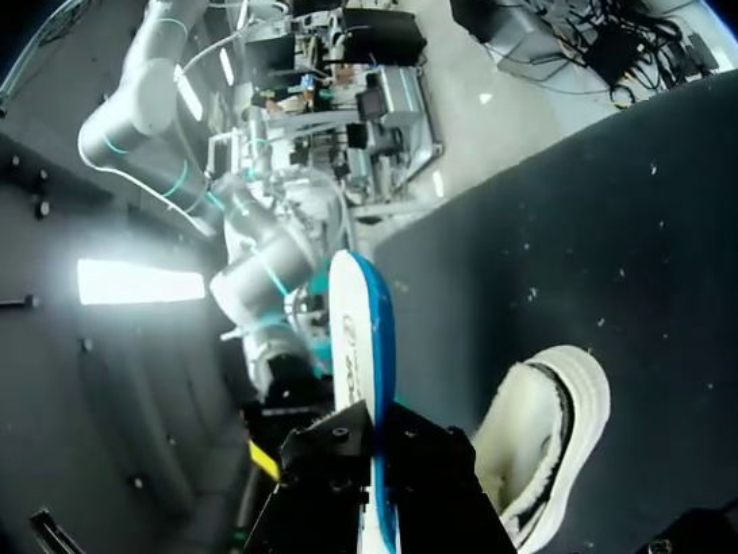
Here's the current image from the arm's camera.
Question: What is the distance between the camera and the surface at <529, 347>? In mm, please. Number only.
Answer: 212

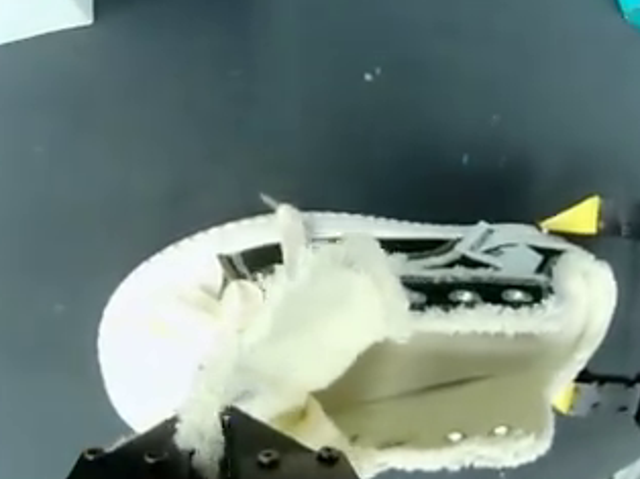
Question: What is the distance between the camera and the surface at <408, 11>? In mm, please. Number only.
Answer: 210

